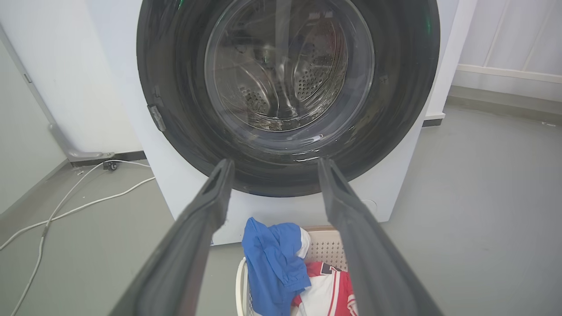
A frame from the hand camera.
The nearer to the camera, of the surface at (x=478, y=99) and the surface at (x=372, y=123), is the surface at (x=372, y=123).
The camera sees the surface at (x=49, y=45) at a depth of 77 centimetres.
The surface at (x=101, y=228) and the surface at (x=217, y=294) are 53 centimetres apart.
Checking the surface at (x=365, y=128) against the surface at (x=101, y=228), the farther from the camera turns out to be the surface at (x=101, y=228).
Along the camera's viewing axis, the door at (x=290, y=66) is 42 centimetres out.
